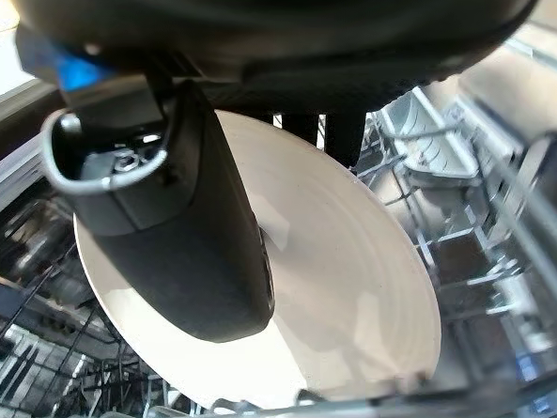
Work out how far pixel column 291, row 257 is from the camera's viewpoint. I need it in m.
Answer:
0.134 m
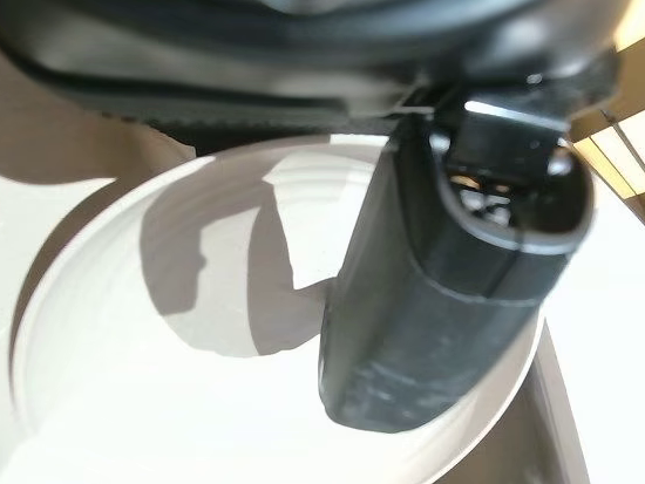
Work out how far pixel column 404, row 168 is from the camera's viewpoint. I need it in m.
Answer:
0.057 m
